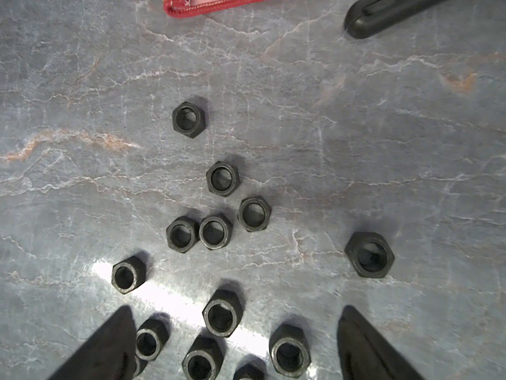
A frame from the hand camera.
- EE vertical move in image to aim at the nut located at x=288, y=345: Down
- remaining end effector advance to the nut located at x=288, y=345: 4.6 cm
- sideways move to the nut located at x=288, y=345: 3.6 cm to the right
